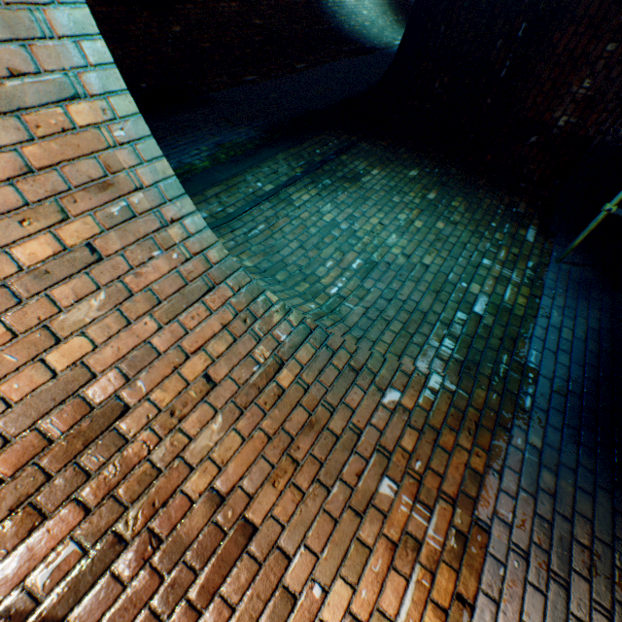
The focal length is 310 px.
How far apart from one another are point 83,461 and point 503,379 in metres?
2.35

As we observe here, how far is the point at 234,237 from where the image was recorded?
2680mm

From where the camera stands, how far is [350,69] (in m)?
6.75

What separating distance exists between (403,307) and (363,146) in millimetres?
2899

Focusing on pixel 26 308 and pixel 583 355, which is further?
pixel 583 355

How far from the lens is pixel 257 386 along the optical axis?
1590mm

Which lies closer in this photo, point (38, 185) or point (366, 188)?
point (38, 185)

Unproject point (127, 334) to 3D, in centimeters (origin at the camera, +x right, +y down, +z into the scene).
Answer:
(-79, 10, 134)

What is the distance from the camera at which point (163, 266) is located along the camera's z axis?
1.48 m

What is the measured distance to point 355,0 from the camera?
9.30m

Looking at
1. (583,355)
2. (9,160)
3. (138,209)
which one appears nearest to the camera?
(9,160)

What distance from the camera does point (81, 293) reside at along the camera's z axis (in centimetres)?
125

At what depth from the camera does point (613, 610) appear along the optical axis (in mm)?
1387

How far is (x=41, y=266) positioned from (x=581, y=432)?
295 centimetres

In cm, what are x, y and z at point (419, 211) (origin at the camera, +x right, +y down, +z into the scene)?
(117, -108, 336)

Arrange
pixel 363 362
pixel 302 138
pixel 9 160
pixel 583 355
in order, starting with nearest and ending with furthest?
pixel 9 160, pixel 363 362, pixel 583 355, pixel 302 138

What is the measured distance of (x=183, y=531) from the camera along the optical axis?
1.23 m

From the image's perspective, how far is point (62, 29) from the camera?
1.16 metres

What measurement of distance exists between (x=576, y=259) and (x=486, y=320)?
160 cm

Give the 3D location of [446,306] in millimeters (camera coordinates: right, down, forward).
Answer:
(1084, -35, 2486)

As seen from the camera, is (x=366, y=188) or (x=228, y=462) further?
(x=366, y=188)

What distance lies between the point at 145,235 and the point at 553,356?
278cm

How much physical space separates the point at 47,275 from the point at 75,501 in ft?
2.76
